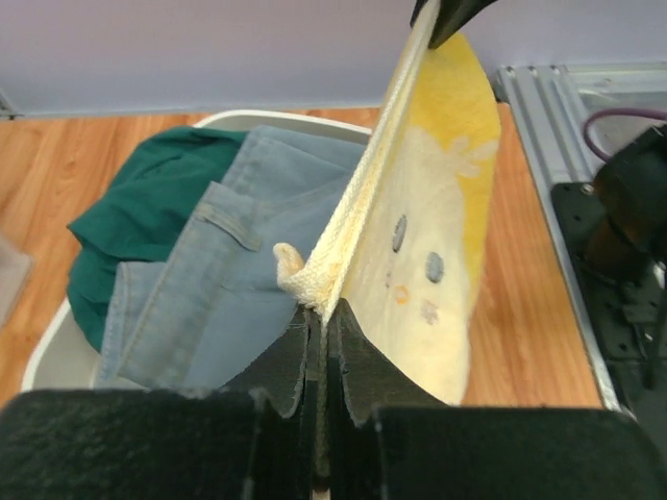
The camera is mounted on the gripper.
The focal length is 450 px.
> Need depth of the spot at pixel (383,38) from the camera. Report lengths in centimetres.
58.4 centimetres
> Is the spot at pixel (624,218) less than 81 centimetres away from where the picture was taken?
yes
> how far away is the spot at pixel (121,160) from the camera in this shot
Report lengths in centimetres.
55.4 centimetres
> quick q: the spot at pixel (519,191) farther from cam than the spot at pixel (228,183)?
yes
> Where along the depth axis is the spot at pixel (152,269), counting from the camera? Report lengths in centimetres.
32.8 centimetres
